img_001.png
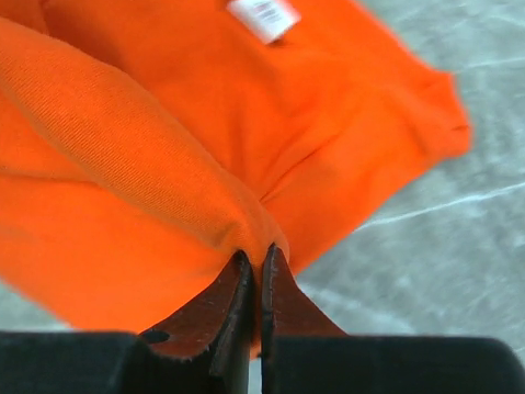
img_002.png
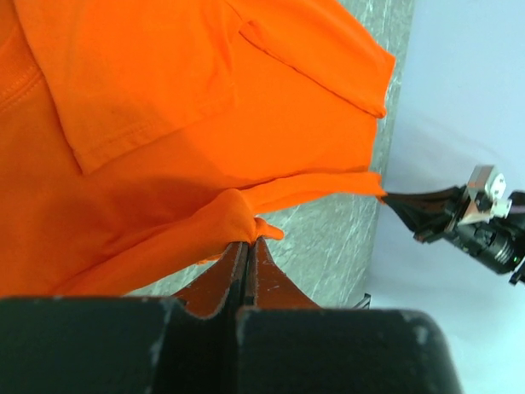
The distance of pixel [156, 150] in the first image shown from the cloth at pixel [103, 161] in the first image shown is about 0.017 m.
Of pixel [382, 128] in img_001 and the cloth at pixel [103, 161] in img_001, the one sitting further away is pixel [382, 128] in img_001.
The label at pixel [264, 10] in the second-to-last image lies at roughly 0.216 m from the camera.
